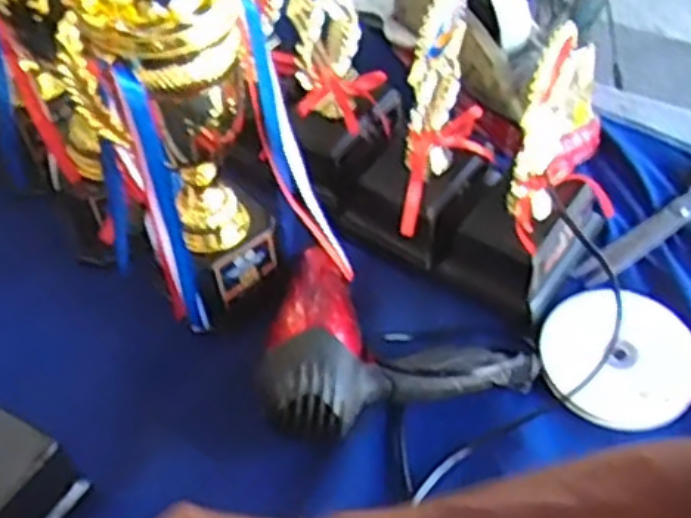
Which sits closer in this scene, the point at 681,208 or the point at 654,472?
the point at 654,472

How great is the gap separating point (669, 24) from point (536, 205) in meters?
1.505

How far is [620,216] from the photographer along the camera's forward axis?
2.233ft

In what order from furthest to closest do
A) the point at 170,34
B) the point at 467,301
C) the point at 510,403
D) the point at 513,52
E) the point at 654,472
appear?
the point at 513,52 → the point at 467,301 → the point at 510,403 → the point at 170,34 → the point at 654,472

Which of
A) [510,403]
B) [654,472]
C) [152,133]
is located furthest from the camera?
[510,403]

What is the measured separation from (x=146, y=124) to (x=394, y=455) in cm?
25.4

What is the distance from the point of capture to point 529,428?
565 mm

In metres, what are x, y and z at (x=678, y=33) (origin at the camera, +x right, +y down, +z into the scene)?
(0.713, -0.484, 1.863)

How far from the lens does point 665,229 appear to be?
2.183 feet

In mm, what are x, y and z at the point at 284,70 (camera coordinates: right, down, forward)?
(-48, -150, 710)

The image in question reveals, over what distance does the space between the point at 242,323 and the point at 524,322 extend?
19.8 centimetres

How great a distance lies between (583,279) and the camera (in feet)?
2.102

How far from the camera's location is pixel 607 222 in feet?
2.179

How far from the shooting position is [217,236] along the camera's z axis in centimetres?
60.9

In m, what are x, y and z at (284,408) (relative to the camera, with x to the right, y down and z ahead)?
(-0.036, 0.089, 0.535)

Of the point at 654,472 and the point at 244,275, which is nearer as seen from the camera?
the point at 654,472

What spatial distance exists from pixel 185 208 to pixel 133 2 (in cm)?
15.6

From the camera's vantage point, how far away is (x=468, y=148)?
2.123ft

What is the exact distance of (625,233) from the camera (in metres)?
0.672

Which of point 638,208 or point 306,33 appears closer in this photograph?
point 306,33

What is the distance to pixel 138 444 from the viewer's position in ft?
1.999

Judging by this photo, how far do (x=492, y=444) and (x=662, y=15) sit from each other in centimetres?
164.3

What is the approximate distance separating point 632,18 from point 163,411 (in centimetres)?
150.5
